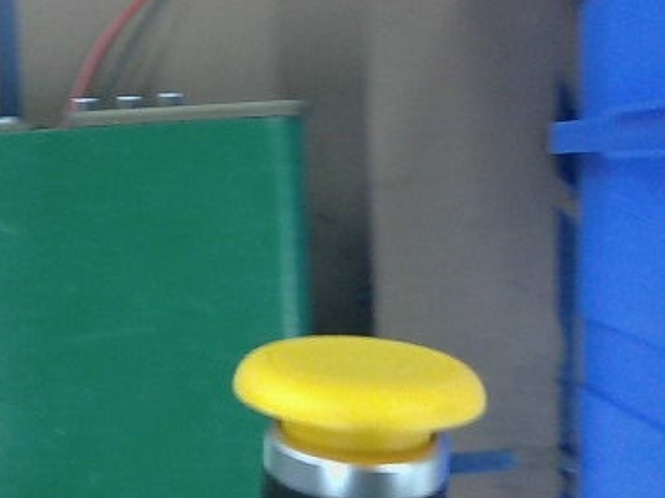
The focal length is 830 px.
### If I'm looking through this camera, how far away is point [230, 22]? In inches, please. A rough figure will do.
approximately 14 inches

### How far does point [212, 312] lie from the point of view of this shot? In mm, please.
approximately 287 millimeters

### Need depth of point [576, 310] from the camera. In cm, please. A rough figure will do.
approximately 38 centimeters

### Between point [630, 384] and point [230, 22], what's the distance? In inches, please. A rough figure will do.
approximately 9 inches

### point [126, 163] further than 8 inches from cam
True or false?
true

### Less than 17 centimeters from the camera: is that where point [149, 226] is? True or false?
false

